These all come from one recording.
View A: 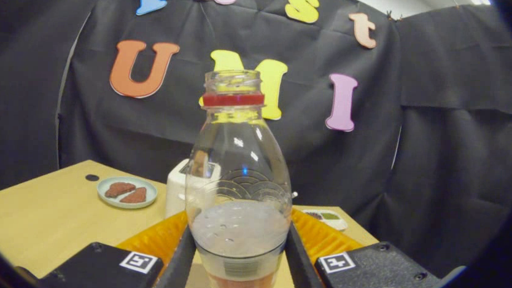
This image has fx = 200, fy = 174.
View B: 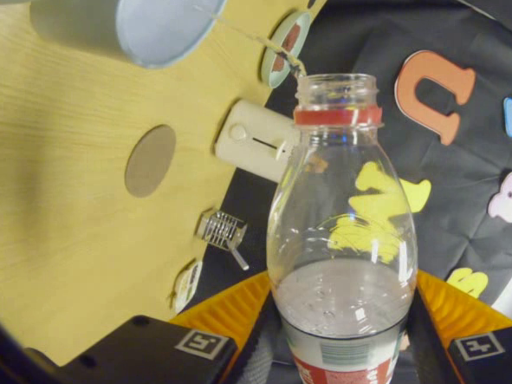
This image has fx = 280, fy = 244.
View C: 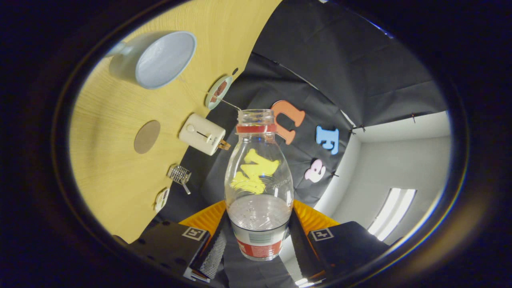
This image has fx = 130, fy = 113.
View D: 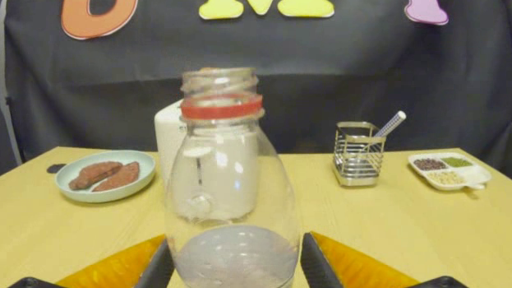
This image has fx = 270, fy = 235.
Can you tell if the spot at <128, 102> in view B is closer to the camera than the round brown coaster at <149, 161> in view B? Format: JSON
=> {"value": true}
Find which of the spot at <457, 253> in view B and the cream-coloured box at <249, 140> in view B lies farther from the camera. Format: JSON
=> {"value": "spot at <457, 253> in view B"}
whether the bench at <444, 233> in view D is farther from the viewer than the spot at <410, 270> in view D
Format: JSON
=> {"value": true}
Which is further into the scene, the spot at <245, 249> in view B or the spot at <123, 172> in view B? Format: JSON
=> {"value": "spot at <245, 249> in view B"}
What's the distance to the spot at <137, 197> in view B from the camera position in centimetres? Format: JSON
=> {"value_cm": 36.7}
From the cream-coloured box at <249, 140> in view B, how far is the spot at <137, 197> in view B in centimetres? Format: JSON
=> {"value_cm": 23.7}
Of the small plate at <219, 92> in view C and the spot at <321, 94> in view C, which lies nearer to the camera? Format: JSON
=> {"value": "small plate at <219, 92> in view C"}
